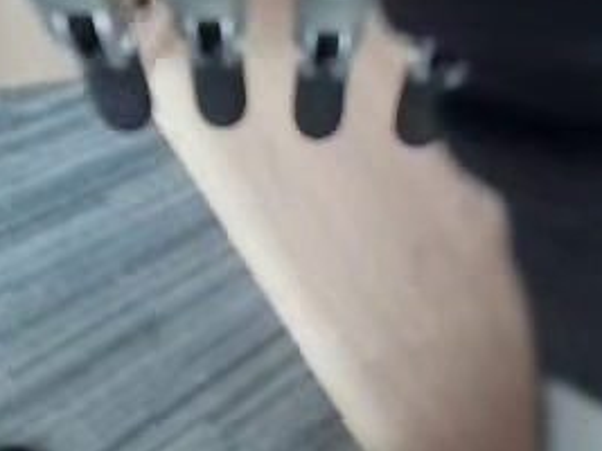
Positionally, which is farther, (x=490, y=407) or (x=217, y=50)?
(x=490, y=407)

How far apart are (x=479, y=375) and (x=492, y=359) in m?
0.025

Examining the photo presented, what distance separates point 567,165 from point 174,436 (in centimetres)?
58.0

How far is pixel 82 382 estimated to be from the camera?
1.854ft

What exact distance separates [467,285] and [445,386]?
0.110 metres

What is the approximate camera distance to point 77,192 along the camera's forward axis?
0.612 m

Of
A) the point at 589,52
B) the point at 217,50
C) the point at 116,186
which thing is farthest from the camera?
the point at 116,186

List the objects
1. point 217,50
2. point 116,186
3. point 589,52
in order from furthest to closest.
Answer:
point 116,186, point 217,50, point 589,52

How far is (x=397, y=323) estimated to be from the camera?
0.648 meters

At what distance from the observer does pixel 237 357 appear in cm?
62.9

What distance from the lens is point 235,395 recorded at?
61.8 centimetres

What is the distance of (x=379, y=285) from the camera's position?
65.1cm

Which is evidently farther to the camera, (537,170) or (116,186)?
(116,186)

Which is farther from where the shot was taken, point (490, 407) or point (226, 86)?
point (490, 407)

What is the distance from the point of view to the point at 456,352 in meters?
0.665

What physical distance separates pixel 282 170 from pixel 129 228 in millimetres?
151

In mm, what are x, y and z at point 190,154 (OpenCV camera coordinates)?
(-105, -68, 653)

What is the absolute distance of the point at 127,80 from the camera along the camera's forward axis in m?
0.157

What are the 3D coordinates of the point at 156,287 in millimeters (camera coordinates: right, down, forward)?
(-130, 55, 617)

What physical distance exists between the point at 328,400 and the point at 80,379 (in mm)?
232

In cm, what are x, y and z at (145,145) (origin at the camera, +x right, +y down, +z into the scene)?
(-14.8, -7.7, 65.5)

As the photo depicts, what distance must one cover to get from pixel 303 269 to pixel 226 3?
49.3 centimetres

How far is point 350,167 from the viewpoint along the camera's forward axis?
67.6 centimetres
